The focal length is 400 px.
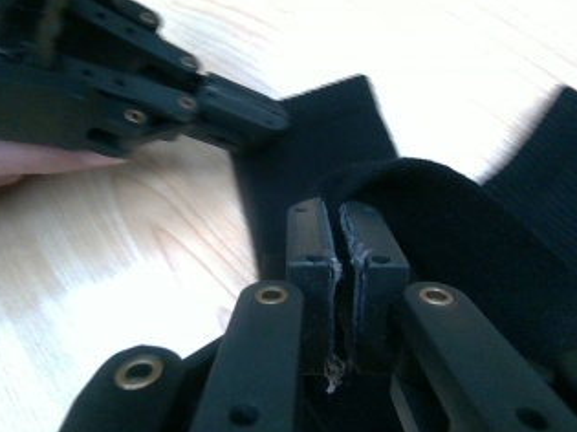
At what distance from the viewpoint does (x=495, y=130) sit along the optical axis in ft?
0.594

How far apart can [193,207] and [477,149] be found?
13.1cm

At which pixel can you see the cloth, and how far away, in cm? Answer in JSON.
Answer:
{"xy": [471, 244], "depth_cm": 14.4}

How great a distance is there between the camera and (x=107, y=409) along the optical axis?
51mm

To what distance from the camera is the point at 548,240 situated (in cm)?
15.3

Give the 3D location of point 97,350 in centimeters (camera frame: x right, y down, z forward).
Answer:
(-7.7, 5.4, 16.1)

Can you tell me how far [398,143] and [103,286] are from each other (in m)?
0.146

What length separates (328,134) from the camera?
0.185 metres

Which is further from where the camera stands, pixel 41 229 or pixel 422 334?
pixel 41 229

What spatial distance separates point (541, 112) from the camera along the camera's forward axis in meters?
0.181

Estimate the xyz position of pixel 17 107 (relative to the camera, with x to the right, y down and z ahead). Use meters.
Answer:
(-0.080, -0.032, 0.117)

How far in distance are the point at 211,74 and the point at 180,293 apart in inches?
3.62

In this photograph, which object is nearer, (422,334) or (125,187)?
(422,334)

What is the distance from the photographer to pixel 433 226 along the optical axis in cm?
14.6

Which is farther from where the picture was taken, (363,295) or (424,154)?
(424,154)

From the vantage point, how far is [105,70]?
0.132 m

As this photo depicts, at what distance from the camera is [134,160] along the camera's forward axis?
0.200 meters

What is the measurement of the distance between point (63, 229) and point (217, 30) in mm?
140
